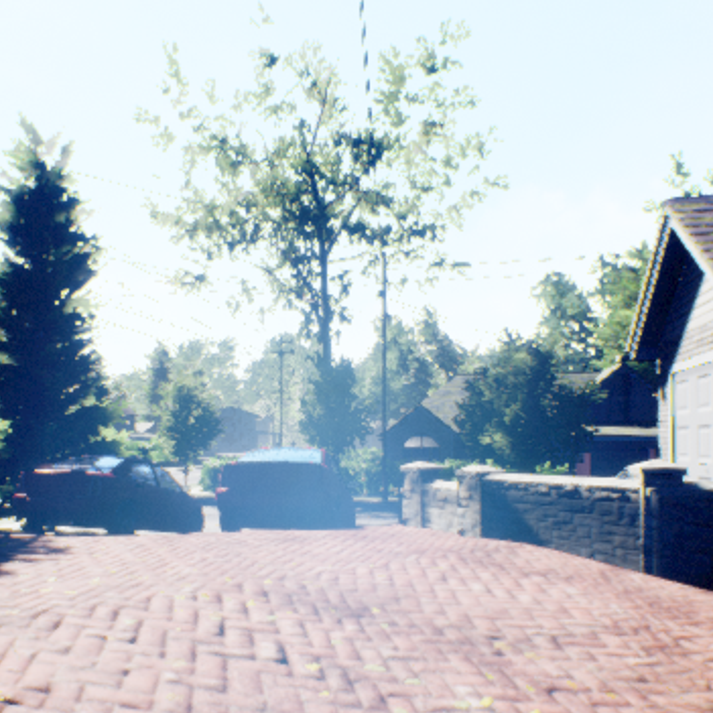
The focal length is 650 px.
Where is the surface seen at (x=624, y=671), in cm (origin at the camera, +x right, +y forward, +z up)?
(167, 401, -199)

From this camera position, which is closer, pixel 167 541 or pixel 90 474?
pixel 167 541

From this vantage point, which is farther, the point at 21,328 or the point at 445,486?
the point at 21,328

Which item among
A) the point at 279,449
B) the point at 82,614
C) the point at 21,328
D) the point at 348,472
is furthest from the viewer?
the point at 348,472

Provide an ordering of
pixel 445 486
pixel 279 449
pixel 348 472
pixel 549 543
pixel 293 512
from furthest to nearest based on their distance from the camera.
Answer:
pixel 348 472
pixel 279 449
pixel 293 512
pixel 445 486
pixel 549 543

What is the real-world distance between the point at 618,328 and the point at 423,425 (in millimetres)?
43006

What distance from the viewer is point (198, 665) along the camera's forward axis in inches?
143

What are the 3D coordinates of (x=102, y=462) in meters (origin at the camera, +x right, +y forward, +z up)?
(-4.87, 11.92, -2.06)

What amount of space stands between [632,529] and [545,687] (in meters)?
3.76

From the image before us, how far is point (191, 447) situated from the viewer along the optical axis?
3256 cm

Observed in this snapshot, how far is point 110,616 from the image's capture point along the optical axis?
442 cm

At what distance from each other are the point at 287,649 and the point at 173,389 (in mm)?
30139

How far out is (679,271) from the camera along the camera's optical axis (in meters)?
13.3

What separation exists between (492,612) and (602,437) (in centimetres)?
3573

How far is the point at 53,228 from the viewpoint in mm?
19158

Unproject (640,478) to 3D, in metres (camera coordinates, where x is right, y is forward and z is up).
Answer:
(2.94, 6.92, -1.32)

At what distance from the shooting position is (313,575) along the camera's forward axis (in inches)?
230

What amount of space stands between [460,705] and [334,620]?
1.50m

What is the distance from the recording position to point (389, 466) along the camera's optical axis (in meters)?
33.9

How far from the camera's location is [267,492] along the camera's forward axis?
985cm

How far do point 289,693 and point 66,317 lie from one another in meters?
17.7

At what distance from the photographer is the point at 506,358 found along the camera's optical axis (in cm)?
2118

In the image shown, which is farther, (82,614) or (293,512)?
(293,512)
